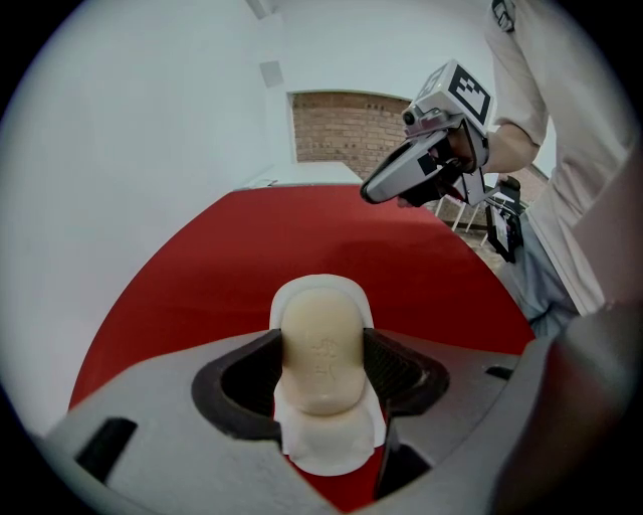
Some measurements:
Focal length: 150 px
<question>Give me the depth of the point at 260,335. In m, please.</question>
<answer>Close to 0.079 meters.</answer>
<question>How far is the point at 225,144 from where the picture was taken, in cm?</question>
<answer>About 53.3 centimeters.</answer>
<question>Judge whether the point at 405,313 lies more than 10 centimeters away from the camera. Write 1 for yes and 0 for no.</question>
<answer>1</answer>
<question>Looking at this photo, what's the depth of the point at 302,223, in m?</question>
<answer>It's about 0.355 meters away.</answer>
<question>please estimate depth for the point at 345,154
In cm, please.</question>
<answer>That's 139.2 centimeters.</answer>
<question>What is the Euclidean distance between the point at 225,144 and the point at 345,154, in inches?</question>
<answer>Estimated: 48.4 inches.</answer>
